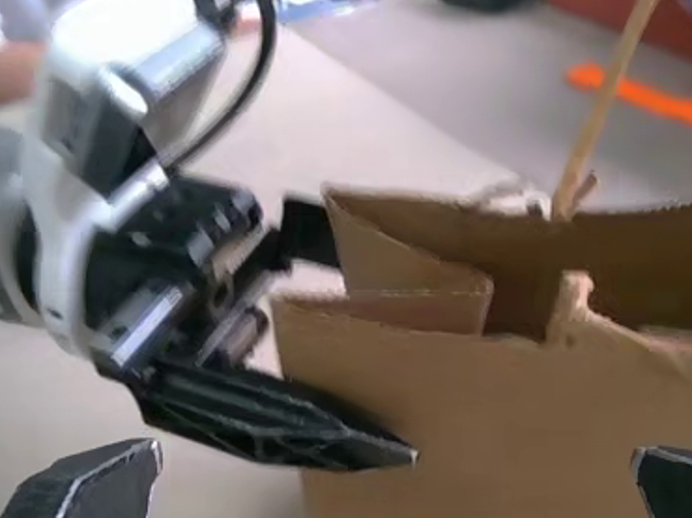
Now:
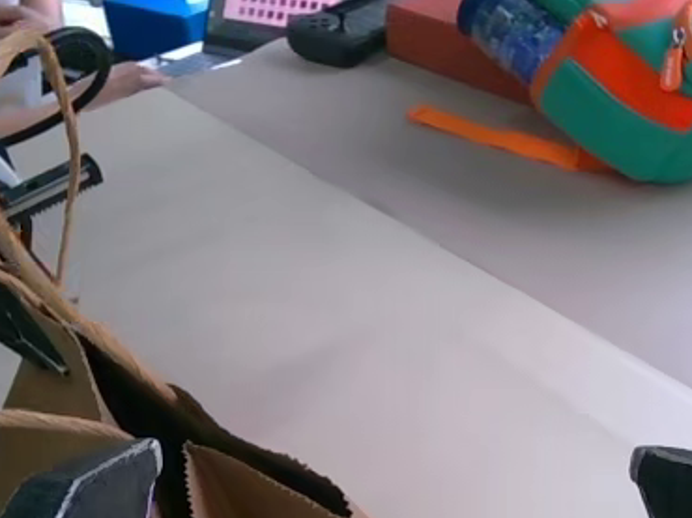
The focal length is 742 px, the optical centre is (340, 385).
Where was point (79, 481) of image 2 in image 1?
on the gripper
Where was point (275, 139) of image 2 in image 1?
[409, 91]
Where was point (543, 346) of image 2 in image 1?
out of view
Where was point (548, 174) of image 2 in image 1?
out of view
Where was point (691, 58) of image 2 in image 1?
out of view
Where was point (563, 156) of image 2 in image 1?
out of view
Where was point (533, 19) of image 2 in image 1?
out of view
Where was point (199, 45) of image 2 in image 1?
out of view
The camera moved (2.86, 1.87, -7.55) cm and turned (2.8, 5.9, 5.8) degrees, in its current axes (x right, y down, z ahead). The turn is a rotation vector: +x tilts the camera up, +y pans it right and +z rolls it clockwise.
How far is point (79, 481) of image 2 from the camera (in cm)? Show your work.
Match in image 1: it moves with the camera, so can't triangulate
Depth ≈ 8.0 cm
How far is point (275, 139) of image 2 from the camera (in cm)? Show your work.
Match in image 1: (409, 91)
Lens distortion: small
Without the rotation = (409, 91) rotated by (-2.8, -5.9, -5.8) degrees = (304, 131)
Disparity in x = 304 - 275 = 29 px
Pixels from centre = 304 - 340 = -36 px
Depth = (focal length × move right - pixels from centre × move ahead) / disparity = (742 × 2.86 - (-36) × (-7.55)) / 29 = (2122.12 - 271.8) / 29 = 1850.32 / 29 = 63.8 cm
